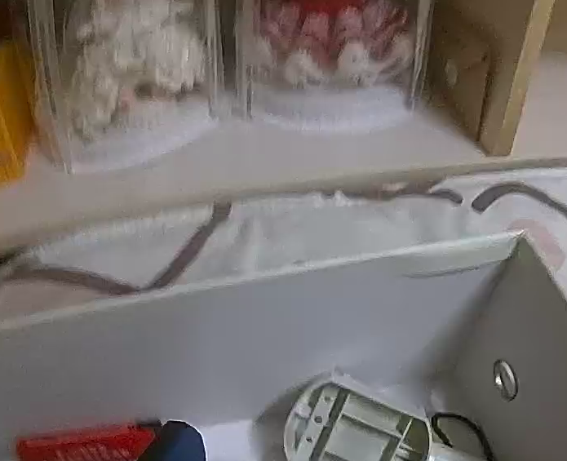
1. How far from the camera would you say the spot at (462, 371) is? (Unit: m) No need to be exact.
Roughly 0.24 m from the viewpoint.
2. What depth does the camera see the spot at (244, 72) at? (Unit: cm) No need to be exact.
The depth is 40 cm.
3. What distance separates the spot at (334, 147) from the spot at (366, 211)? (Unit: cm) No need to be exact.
Roughly 7 cm in a straight line.
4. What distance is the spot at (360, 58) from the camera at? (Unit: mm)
Depth: 391 mm.
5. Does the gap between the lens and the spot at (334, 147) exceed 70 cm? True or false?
False.
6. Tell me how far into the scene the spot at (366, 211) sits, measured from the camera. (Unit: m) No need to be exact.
I'd say 0.35 m.
